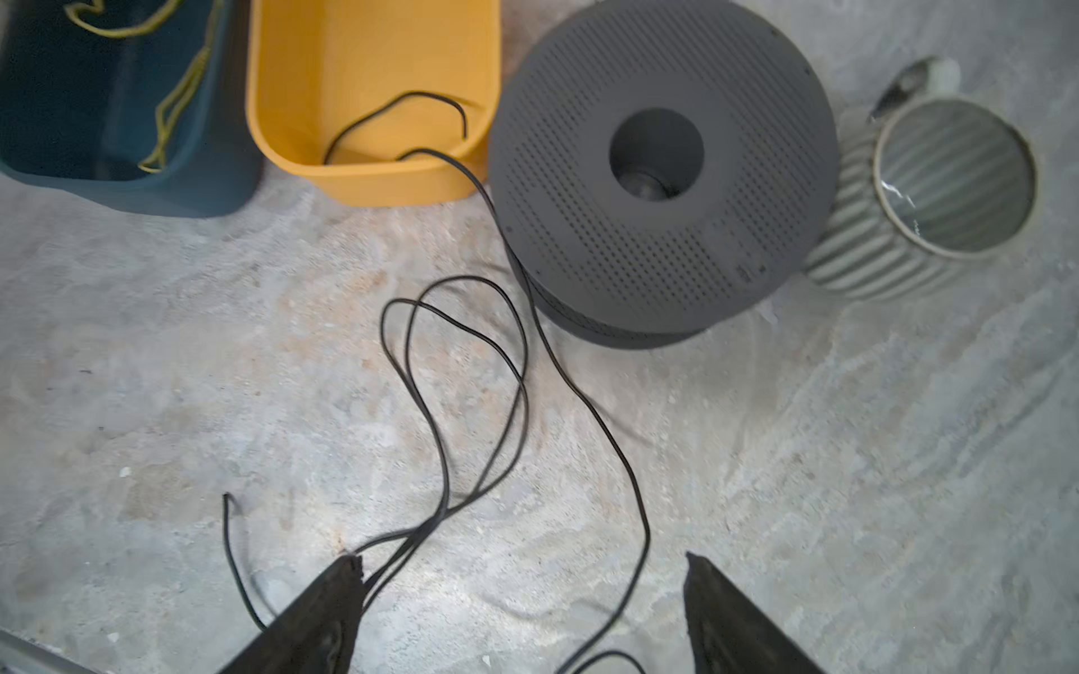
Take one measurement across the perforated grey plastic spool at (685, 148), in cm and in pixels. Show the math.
Real size ≈ 19.7 cm
Edge pixels: (506, 238), (818, 82)
Apparent size = √((818 - 506)² + (238 - 82)²) = 349 px
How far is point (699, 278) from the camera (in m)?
0.21
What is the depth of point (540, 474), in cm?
27.1
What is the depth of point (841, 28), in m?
0.29
